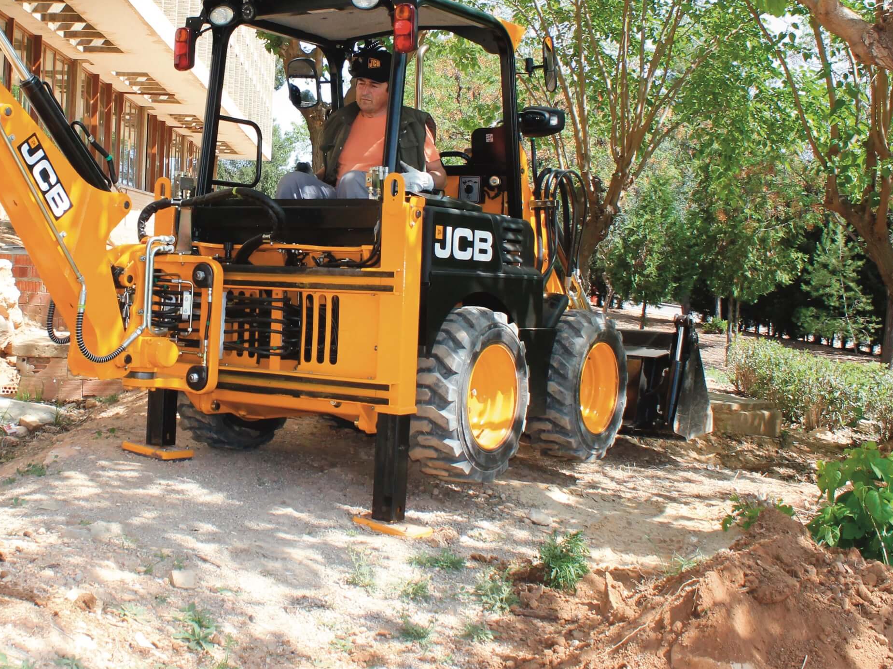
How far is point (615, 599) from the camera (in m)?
4.64
